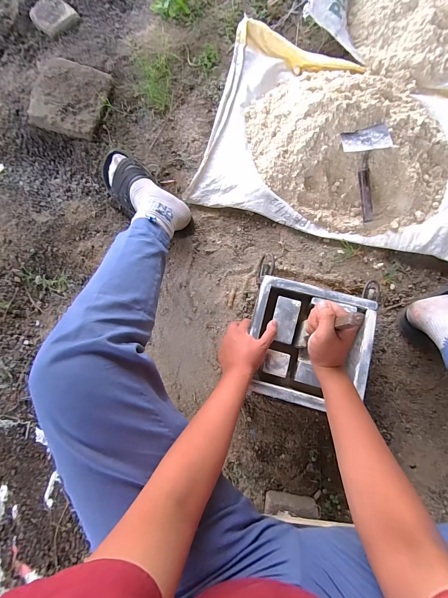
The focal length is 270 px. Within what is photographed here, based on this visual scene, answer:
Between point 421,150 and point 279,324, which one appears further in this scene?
point 421,150

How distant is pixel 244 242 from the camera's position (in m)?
0.74

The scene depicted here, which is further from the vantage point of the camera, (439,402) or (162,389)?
(439,402)

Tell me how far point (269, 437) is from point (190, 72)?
1.03 m

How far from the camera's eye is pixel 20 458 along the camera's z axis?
66.2 centimetres

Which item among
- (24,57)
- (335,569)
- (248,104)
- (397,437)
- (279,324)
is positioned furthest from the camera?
(24,57)

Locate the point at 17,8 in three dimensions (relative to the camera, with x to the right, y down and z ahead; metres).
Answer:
(-0.663, -0.931, 0.882)

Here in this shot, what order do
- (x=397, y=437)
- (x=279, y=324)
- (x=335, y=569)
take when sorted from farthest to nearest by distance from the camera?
(x=397, y=437) → (x=279, y=324) → (x=335, y=569)

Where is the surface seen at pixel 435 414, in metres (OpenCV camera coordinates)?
(0.500, 0.272, 0.650)

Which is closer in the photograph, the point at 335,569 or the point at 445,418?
the point at 335,569

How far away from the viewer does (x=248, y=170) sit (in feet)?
2.41

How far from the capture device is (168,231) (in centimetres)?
63.7

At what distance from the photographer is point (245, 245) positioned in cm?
73.7

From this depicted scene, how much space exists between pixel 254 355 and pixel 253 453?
0.28 metres

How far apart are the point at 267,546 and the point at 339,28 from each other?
1.18 meters

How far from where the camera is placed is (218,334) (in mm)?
710

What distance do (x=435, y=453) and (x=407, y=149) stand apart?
722 millimetres

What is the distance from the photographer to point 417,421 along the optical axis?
2.118 feet

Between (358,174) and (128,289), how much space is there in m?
0.62

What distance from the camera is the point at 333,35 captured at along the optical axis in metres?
0.76

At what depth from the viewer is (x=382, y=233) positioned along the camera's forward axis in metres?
0.70

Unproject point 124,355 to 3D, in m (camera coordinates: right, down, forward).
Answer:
(-0.140, 0.080, 0.386)

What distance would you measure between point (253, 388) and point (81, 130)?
824 millimetres
